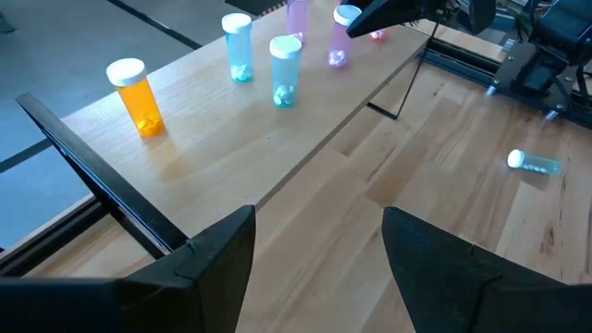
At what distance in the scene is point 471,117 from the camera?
528mm

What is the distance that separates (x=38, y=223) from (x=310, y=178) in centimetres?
135.2

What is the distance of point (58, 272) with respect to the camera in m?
0.33

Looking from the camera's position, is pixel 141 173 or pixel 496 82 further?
pixel 496 82

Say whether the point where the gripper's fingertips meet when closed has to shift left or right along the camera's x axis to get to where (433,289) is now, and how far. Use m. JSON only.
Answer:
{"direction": "right", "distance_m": 0.024}

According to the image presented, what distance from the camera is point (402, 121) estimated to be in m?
0.51

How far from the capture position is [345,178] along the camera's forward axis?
431mm

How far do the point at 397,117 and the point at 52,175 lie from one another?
155.2 centimetres

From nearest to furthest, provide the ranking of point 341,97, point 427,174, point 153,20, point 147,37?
1. point 341,97
2. point 427,174
3. point 147,37
4. point 153,20

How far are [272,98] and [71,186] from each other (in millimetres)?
1432

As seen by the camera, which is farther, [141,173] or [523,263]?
[523,263]

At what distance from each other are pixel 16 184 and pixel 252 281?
1.55 m

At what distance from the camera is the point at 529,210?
41.2 cm

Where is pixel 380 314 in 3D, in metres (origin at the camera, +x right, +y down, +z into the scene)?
(0.089, 0.157, 0.320)

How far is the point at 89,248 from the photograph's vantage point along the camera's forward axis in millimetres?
349

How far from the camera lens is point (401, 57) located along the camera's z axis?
361 mm

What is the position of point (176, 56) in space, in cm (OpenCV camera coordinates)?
(-81.2, -74.8, 198.6)

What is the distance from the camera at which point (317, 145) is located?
0.27 meters

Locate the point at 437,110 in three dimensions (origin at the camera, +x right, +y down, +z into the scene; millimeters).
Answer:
(251, -105, 534)

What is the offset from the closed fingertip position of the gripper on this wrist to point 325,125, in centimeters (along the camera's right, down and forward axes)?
(1.5, -6.0, 17.2)

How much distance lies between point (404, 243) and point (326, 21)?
1.278 ft

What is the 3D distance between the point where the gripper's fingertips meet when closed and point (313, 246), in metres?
0.27

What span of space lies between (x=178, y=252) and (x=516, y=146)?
1.883ft

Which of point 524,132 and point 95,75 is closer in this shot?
point 524,132

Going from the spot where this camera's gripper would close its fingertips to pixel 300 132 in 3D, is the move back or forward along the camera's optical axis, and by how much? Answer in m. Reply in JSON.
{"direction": "forward", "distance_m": 0.164}

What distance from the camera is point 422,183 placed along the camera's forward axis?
16.98 inches

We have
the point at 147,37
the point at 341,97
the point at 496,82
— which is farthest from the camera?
the point at 147,37
